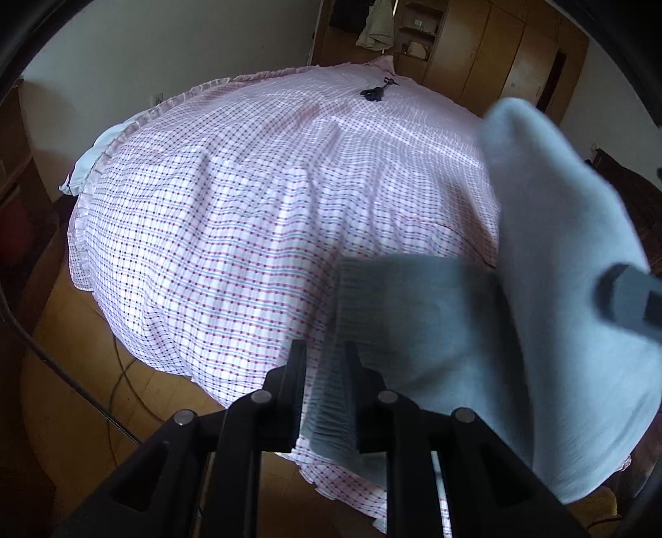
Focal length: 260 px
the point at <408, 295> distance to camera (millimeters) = 158
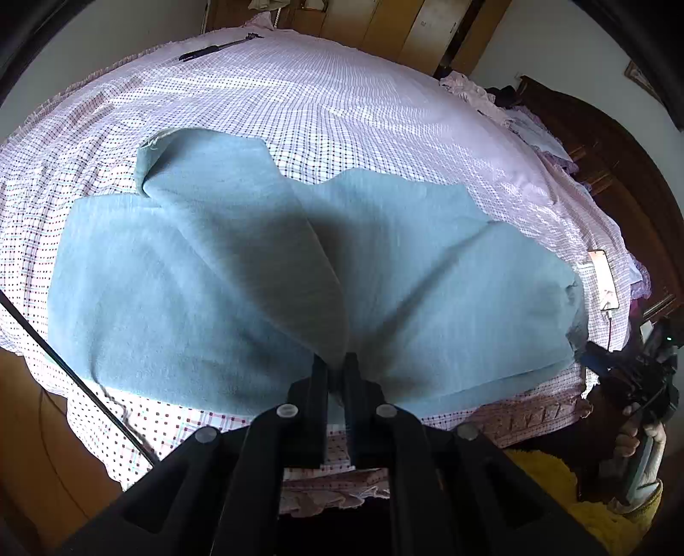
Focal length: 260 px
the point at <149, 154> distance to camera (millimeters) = 155
